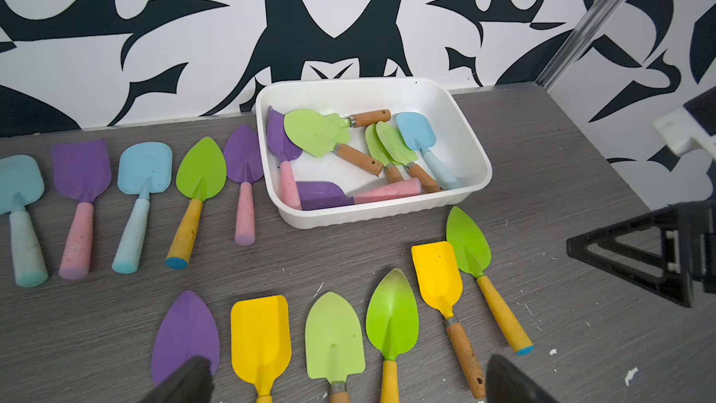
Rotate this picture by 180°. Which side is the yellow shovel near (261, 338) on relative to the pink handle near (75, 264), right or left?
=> left
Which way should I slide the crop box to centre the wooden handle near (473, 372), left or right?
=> right
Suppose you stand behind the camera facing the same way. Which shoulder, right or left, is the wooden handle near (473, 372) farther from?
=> left
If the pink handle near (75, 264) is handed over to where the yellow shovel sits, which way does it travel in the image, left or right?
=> right
